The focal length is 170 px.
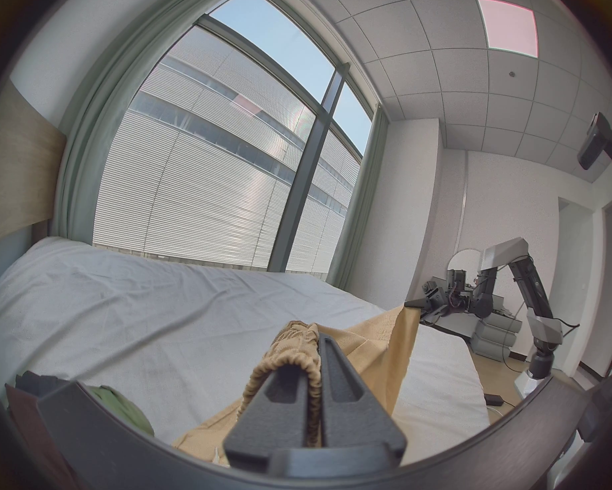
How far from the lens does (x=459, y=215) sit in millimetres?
2038

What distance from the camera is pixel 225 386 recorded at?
10.53 inches

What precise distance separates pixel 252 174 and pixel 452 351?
1.686 meters

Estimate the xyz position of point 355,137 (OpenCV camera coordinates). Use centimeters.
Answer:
(64.9, -142.6, 200.5)

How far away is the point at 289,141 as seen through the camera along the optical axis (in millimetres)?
1397

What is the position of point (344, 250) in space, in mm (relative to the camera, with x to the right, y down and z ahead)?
(449, 67, 1961)

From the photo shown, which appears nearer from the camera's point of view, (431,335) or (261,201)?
(431,335)

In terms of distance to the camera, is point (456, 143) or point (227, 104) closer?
point (227, 104)

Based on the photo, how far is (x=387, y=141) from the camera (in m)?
2.246

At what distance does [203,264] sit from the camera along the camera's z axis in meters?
1.093

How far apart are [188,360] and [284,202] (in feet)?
4.544

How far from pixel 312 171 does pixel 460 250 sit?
2.366 m

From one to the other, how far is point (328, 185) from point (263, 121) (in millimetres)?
912

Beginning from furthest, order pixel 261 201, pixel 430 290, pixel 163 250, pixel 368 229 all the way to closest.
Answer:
1. pixel 368 229
2. pixel 261 201
3. pixel 163 250
4. pixel 430 290

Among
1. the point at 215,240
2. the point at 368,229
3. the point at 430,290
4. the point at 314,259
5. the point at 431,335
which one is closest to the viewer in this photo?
the point at 430,290

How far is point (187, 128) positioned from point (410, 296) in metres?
2.750

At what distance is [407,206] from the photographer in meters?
1.937

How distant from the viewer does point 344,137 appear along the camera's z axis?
1.781 m

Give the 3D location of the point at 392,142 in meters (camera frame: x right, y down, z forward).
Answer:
(1.295, -1.551, 2.188)

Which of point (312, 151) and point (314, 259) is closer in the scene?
point (312, 151)

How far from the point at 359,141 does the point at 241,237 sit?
1996 mm

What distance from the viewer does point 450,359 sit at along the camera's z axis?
1.740 feet

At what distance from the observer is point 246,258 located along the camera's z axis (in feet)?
4.448
